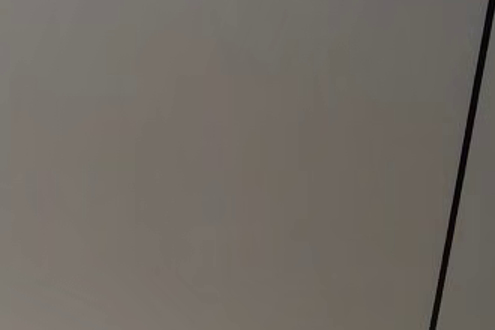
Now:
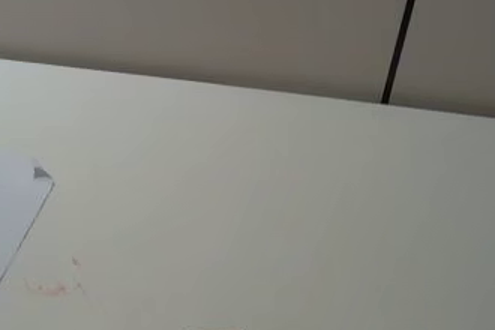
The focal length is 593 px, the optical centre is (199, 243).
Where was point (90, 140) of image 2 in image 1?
out of view
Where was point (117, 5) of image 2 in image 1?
out of view
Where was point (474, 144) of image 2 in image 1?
out of view
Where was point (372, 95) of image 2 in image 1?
out of view
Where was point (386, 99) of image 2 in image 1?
out of view
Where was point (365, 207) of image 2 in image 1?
out of view
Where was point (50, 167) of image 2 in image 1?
out of view
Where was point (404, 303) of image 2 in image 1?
out of view
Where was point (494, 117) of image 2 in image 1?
out of view
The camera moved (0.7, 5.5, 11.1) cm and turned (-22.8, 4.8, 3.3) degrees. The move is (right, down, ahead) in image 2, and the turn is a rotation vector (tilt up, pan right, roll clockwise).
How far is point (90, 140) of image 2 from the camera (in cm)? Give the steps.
Same point in image 1: out of view, so can't triangulate
Depth by eye ≈ 33.7 cm
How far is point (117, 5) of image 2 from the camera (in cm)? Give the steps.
Same point in image 1: out of view, so can't triangulate
Depth by eye ≈ 36.0 cm
